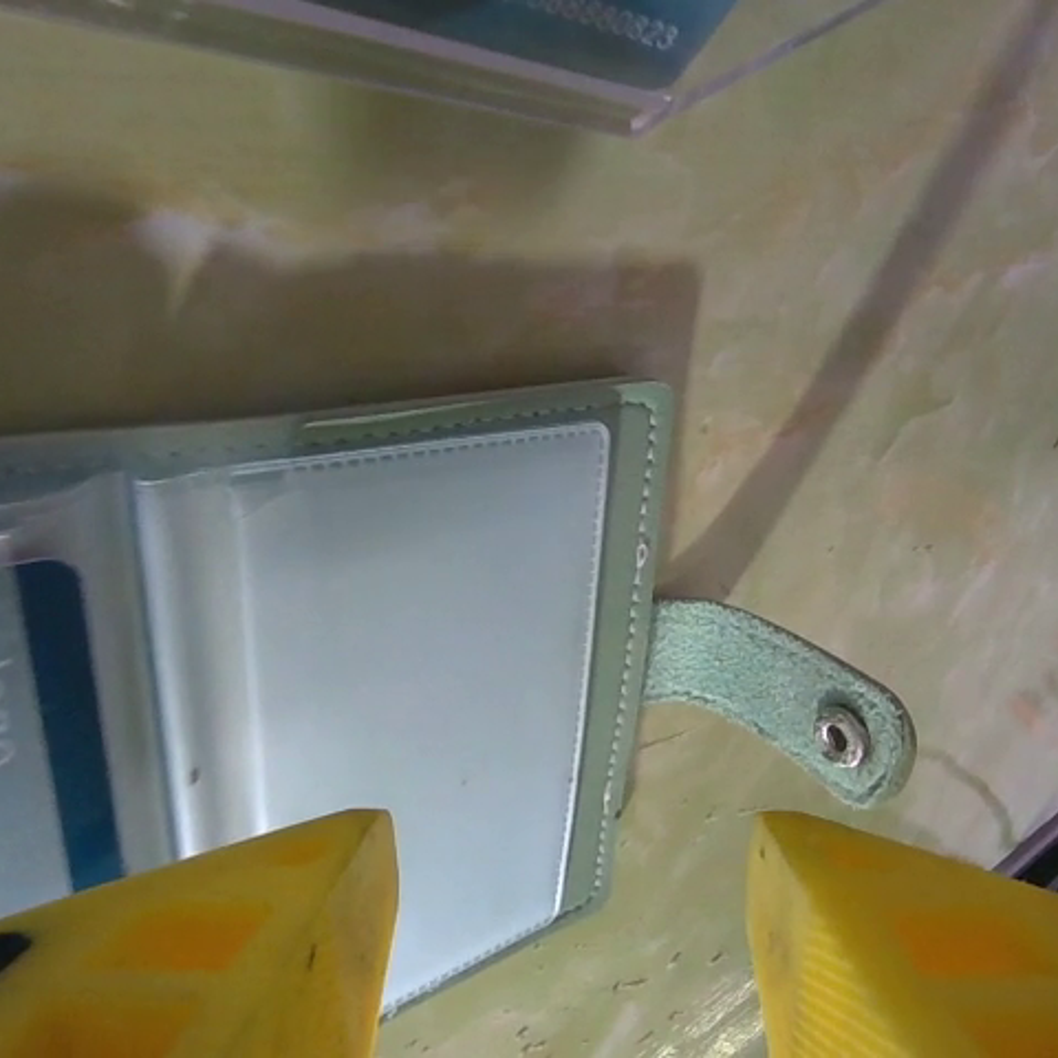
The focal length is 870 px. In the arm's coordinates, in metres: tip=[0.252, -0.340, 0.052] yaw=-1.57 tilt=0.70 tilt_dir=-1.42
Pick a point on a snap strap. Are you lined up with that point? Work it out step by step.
Snap strap: at (792, 702)
Where the gripper would land if lowered straight down: (426, 677)
Error right in the picture ≈ 0.059 m
Error up in the picture ≈ -0.020 m
Picture right, in the arm's axes = (cos(yaw), sin(yaw)) = (cos(-1.57), sin(-1.57)) = (0.001, -1.000)
Picture up, in the arm's axes = (-sin(yaw), cos(yaw)) = (1.000, 0.001)
Move = error right * picture right + error up * picture up = 0.059 * (0.001, -1.000) + (-0.020) * (1.000, 0.001) = (-0.020, -0.059) m
Target = tip + move = (0.252, -0.340) + (-0.020, -0.059) = (0.232, -0.399) m
Length of the move = sqrt((-0.020)^2 + (-0.059)^2) = 0.062 m
Lined up (within 0.02 m)? 0.062 >= 0.02, so no
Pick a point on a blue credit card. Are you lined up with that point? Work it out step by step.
Blue credit card: at (60, 728)
Where the gripper would land if lowered straight down: (426, 677)
Error right in the picture ≈ -0.043 m
Error up in the picture ≈ 0.014 m (measured in the arm's xy plane; from this camera angle, the point appears below the landing spot)
Picture right, in the arm's axes = (cos(yaw), sin(yaw)) = (cos(-1.57), sin(-1.57)) = (0.001, -1.000)
Picture up, in the arm's axes = (-sin(yaw), cos(yaw)) = (1.000, 0.001)
Move = error right * picture right + error up * picture up = -0.043 * (0.001, -1.000) + 0.014 * (1.000, 0.001) = (0.014, 0.043) m
Target = tip + move = (0.252, -0.340) + (0.014, 0.043) = (0.266, -0.297) m
Length of the move = sqrt(0.014^2 + 0.043^2) = 0.045 m
Lined up (within 0.02 m)? 0.045 >= 0.02, so no
